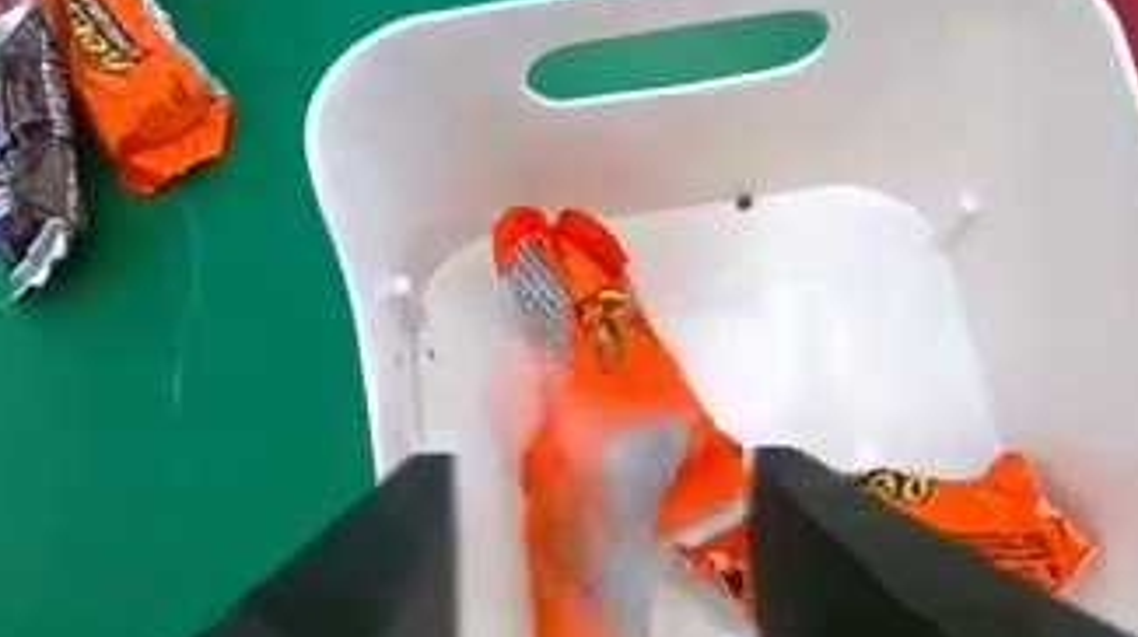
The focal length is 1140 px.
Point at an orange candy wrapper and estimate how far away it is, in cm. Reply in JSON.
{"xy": [159, 106], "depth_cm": 27.1}
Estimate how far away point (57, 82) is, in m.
0.280
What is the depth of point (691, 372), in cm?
25.3
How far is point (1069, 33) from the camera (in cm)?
19.5
